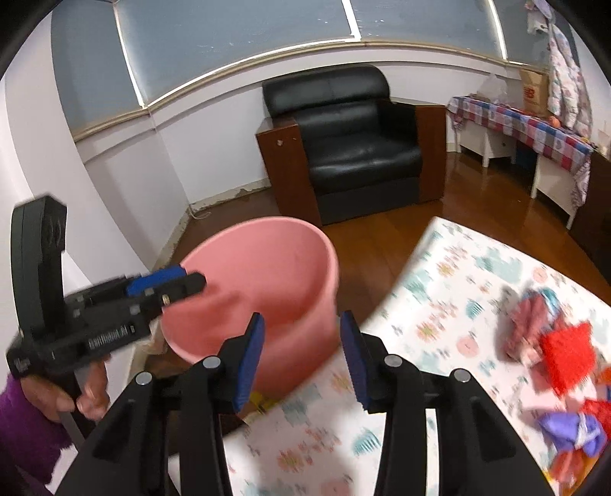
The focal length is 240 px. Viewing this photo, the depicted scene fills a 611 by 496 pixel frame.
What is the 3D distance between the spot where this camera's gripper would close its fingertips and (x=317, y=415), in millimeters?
96

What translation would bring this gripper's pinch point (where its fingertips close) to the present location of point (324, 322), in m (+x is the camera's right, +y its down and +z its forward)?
(0.018, 0.023, 0.088)

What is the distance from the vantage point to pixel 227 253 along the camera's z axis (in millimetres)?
347

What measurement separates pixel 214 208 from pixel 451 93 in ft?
7.188

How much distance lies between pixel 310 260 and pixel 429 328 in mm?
182

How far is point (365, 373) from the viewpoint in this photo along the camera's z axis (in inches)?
2.90

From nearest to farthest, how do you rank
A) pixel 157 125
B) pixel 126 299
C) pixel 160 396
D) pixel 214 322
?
pixel 160 396, pixel 126 299, pixel 214 322, pixel 157 125

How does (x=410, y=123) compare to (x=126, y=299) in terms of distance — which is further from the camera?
(x=410, y=123)

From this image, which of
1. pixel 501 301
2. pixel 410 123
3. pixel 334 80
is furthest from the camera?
pixel 334 80

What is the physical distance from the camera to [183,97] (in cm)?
116.4

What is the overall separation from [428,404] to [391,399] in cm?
1.7

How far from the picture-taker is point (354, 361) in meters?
0.089

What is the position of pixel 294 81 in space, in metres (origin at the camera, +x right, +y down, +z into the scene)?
(-0.056, -1.085, 1.137)

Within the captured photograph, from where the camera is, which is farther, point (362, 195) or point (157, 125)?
point (157, 125)

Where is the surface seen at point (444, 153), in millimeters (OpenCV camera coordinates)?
(691, -523, 923)

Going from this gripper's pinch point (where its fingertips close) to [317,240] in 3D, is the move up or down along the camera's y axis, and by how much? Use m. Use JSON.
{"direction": "up", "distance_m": 0.058}

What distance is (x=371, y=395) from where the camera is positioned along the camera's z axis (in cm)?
6.5

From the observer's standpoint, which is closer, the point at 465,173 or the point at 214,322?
the point at 214,322

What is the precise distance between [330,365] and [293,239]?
188 mm

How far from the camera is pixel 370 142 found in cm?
105.5

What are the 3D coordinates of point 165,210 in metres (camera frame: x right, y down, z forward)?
(-0.956, -0.337, 1.398)

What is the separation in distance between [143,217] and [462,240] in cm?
149.1

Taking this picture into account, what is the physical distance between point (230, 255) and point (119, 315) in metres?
0.258

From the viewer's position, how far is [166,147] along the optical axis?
1.405 m

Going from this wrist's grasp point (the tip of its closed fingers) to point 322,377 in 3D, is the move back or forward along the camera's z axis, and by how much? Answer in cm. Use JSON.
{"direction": "forward", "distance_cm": 5.2}

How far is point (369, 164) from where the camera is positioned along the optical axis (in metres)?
0.950

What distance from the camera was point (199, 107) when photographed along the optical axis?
1.262 metres
